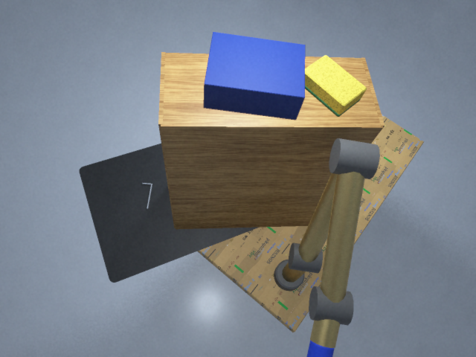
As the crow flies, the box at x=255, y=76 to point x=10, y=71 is 2.10 m.
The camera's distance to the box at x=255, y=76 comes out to 0.63 m.
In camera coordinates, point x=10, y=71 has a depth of 2.18 m.
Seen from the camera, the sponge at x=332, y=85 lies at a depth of 0.67 m.
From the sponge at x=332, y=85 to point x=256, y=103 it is 0.15 m.
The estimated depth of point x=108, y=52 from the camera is 2.32 m.
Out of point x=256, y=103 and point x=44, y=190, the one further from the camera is point x=44, y=190.
